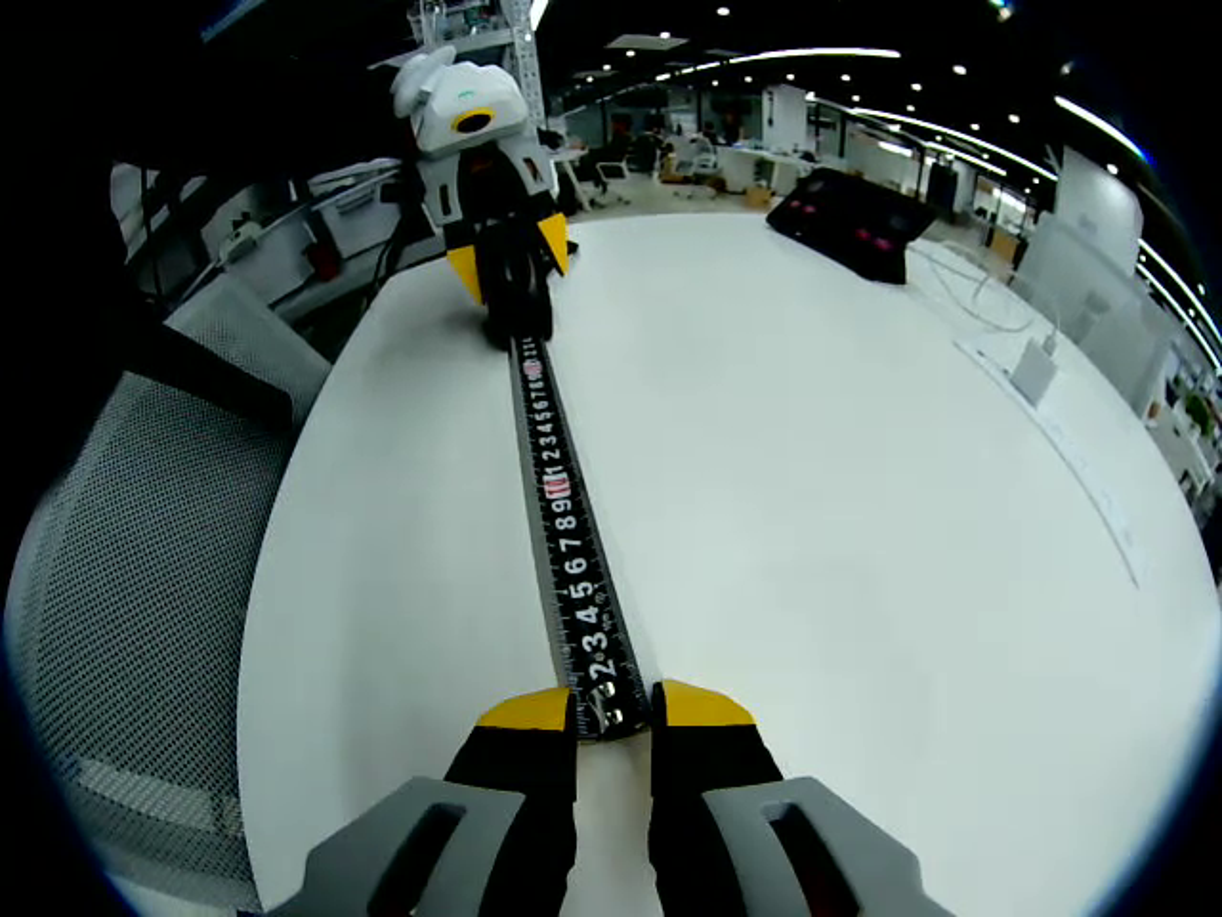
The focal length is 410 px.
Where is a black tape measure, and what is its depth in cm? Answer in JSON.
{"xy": [592, 644], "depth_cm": 12.9}
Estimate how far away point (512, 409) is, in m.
0.226
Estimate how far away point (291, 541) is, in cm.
17.6
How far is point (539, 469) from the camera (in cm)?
18.3
